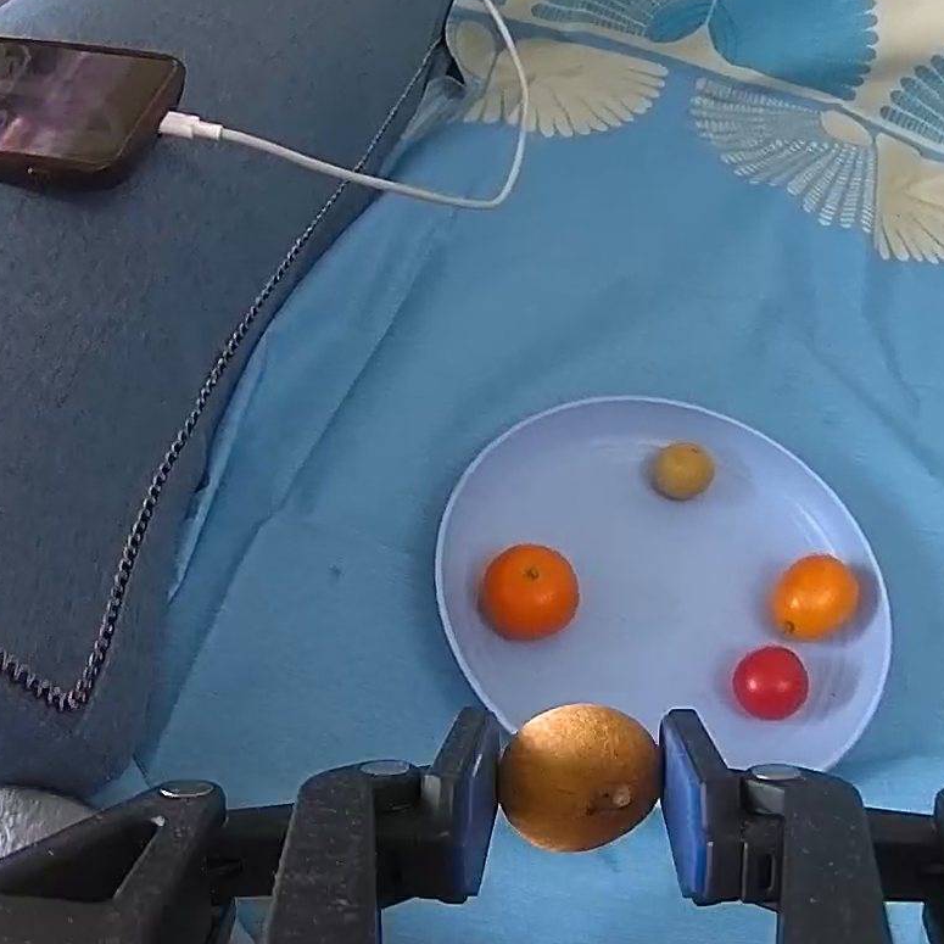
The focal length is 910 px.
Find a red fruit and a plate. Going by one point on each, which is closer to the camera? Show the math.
Red fruit: pixel (767, 683), depth ≈ 34.5 cm
Plate: pixel (672, 579), depth ≈ 38.5 cm
Depths: 34.5 < 38.5
Answer: red fruit
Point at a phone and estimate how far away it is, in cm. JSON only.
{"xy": [31, 111], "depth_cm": 24.9}
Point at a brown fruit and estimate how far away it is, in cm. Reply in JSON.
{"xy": [579, 782], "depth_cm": 12.9}
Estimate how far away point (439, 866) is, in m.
0.100
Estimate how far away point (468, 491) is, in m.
0.367
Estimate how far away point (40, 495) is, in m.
0.244
